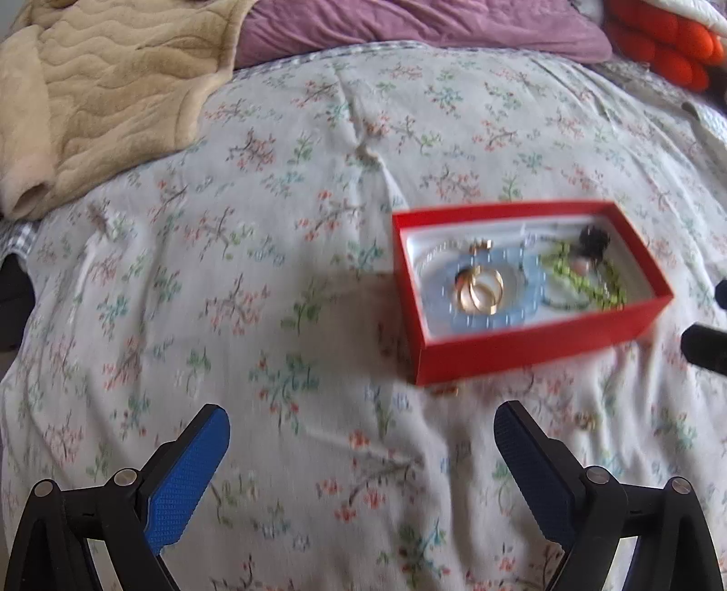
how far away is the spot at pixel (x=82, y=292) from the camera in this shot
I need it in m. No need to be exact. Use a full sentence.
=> The distance between the lens and the spot at pixel (x=82, y=292) is 0.29 metres.
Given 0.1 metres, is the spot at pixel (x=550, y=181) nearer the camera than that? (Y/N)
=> N
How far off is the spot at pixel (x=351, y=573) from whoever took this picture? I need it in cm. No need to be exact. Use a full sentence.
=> In this image, the depth of the spot at pixel (x=351, y=573) is roughly 14 centimetres.
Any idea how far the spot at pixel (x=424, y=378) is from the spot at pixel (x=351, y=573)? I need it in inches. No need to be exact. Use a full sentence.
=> The distance from the spot at pixel (x=424, y=378) to the spot at pixel (x=351, y=573) is 5 inches.
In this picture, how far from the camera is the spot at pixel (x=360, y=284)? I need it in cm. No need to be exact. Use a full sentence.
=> Seen from the camera, the spot at pixel (x=360, y=284) lies at a depth of 23 centimetres.
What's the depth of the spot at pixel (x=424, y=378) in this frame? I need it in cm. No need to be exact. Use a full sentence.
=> In this image, the depth of the spot at pixel (x=424, y=378) is roughly 19 centimetres.
